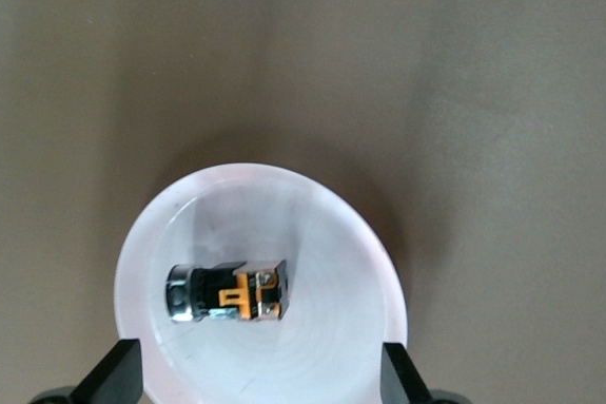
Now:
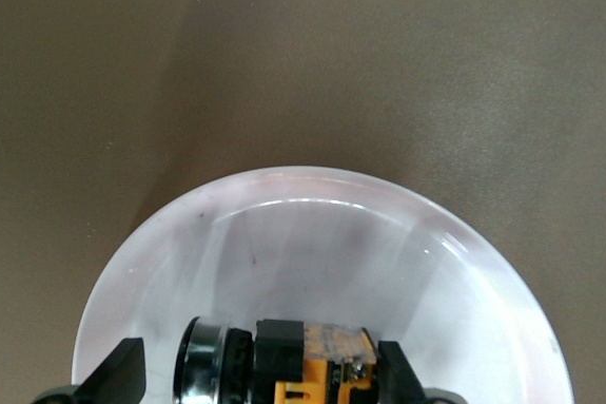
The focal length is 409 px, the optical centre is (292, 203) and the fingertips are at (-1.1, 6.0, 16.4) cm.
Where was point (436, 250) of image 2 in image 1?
[318, 207]
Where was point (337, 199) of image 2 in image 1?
[255, 182]
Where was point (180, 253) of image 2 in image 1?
[167, 230]
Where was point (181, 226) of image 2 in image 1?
[164, 212]
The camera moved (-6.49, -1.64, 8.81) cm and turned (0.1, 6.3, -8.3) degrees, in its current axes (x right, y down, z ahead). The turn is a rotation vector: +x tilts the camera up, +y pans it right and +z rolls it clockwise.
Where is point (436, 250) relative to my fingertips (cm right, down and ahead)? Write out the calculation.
Same point in image 1: (318, 207)
Lens distortion: small
Without the rotation = (318, 207) rotated by (-0.1, -6.3, 8.3) degrees = (272, 208)
Parallax in x = 272 − 436 = -164 px
Pixels from centre = 272 − 292 = -20 px
Depth = (focal length × move right − pixels from centre × move ahead) ÷ parallax = (409 × (-6.49) − (-20) × 8.81) ÷ (-164) = (-2654.41 − (-176.2)) ÷ (-164) = -2478.21 ÷ (-164) = 15.1 cm
Right of the camera = (x − centre x) × depth ÷ focal length = (436 − 292) × 15.1 ÷ 409 = 5.3 cm
Down from the camera = (y − centre y) × depth ÷ focal length = (250 − 203) × 15.1 ÷ 409 = 1.7 cm
From the fingertips = (right, down, depth) − fingertips = (5.3, 1.7, 15.1) − (-1.1, 6.0, 16.4) = (6.4, -4.3, -1.3) cm
Between the fingers? no
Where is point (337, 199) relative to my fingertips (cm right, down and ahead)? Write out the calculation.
Same point in image 1: (255, 182)
Lens distortion: small
Without the rotation = (255, 182) rotated by (-0.1, -6.3, 8.3) degrees = (213, 174)
Parallax in x = 213 − 337 = -124 px
Pixels from centre = 213 − 292 = -79 px
Depth = (focal length × move right − pixels from centre × move ahead) ÷ parallax = (409 × (-6.49) − (-79) × 8.81) ÷ (-124) = (-2654.41 − (-695.99)) ÷ (-124) = -1958.42 ÷ (-124) = 15.8 cm
Right of the camera = (x − centre x) × depth ÷ focal length = (337 − 292) × 15.8 ÷ 409 = 1.7 cm
Down from the camera = (y − centre y) × depth ÷ focal length = (199 − 203) × 15.8 ÷ 409 = -0.2 cm
From the fingertips = (right, down, depth) − fingertips = (1.7, -0.2, 15.8) − (-1.1, 6.0, 16.4) = (2.8, -6.2, -0.6) cm
Between the fingers? no
